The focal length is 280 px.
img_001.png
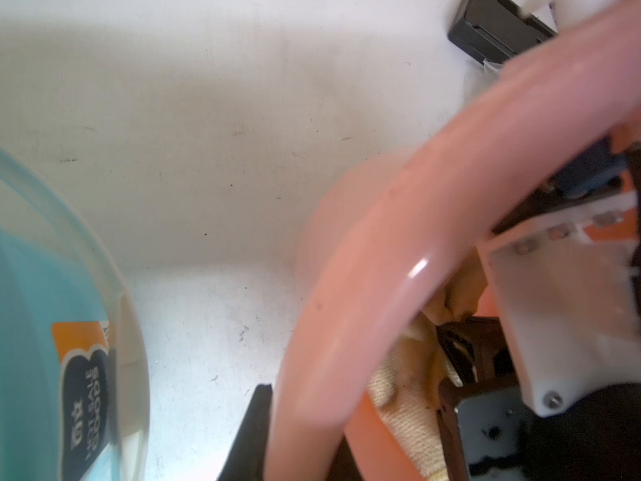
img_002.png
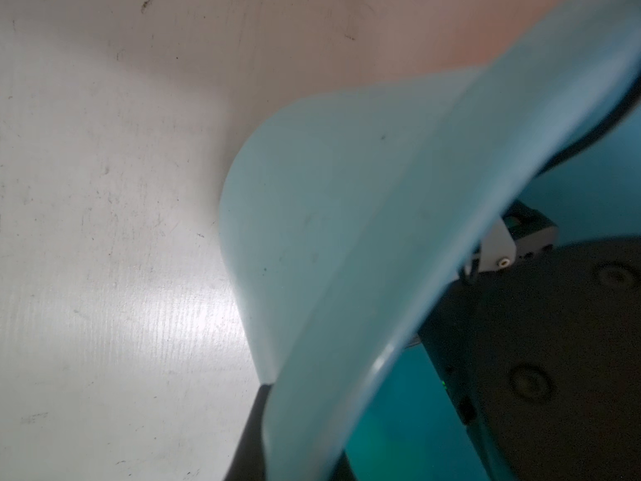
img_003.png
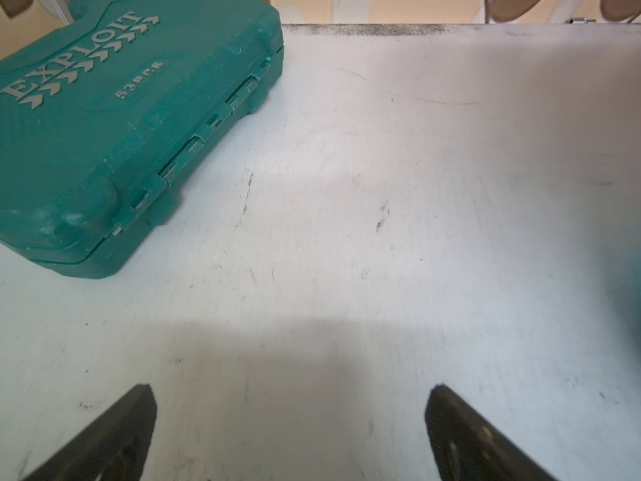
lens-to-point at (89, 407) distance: 121 mm
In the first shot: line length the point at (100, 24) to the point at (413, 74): 334 mm
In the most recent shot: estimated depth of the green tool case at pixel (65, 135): 137 mm
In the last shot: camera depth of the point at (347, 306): 156 mm
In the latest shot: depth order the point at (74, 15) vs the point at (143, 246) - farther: The point at (74, 15)
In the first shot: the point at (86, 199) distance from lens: 209 mm
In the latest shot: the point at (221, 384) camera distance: 131 mm
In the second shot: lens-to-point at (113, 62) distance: 173 mm
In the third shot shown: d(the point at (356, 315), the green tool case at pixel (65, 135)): 183 mm
